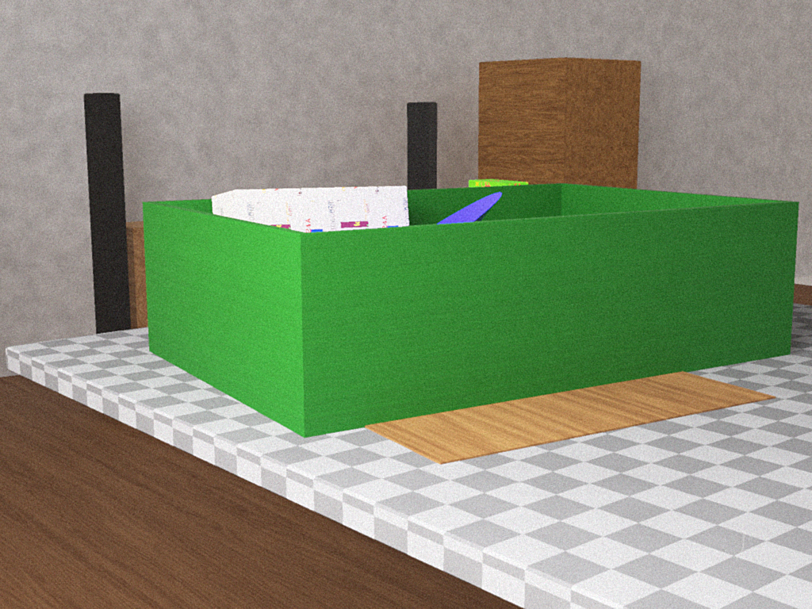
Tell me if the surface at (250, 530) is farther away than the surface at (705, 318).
Yep
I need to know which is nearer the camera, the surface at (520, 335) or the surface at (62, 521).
surface at (520, 335)
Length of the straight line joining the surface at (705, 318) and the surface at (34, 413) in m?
2.68
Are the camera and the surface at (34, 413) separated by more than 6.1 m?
Nope
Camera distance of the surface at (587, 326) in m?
1.05
